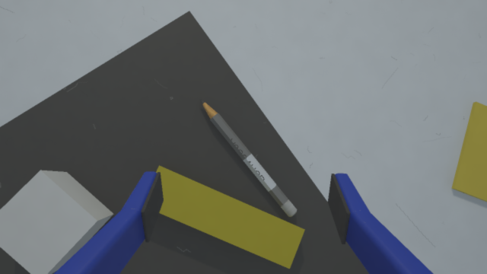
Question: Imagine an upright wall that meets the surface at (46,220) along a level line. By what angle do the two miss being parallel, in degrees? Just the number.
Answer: 90

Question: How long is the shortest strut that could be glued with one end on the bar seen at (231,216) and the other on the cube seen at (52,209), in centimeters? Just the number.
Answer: 2.5

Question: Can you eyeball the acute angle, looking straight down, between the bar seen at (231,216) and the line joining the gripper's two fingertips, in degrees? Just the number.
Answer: 23

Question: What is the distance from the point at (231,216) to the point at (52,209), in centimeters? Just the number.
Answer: 13.3

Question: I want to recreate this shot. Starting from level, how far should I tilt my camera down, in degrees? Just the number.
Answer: 79

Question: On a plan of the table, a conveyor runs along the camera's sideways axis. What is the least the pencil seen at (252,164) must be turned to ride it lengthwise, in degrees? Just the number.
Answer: 50

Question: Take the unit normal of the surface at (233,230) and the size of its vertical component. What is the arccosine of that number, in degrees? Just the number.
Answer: 0

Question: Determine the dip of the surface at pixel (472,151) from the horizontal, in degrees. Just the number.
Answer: 0

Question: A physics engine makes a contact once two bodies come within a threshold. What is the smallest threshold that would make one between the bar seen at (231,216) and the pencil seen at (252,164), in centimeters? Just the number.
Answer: 0.5

